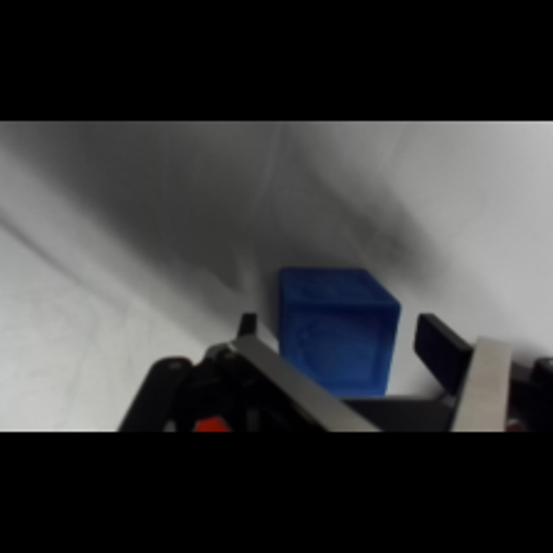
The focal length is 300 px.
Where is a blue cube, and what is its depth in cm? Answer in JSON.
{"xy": [339, 329], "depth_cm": 14.1}
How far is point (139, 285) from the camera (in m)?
0.182
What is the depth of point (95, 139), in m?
0.156
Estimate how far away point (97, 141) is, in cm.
15.7
